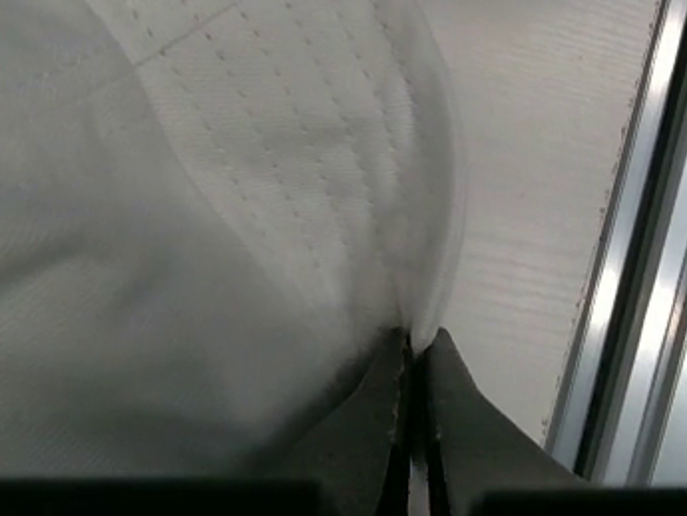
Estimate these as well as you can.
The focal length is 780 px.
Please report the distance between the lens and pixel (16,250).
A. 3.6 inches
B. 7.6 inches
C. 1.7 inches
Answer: B.
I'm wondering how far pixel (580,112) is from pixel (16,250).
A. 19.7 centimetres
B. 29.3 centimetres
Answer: A.
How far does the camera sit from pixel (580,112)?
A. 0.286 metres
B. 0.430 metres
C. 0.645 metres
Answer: A.
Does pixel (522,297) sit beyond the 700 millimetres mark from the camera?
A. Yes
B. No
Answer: B.
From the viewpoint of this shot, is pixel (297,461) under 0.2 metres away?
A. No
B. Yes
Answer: B.
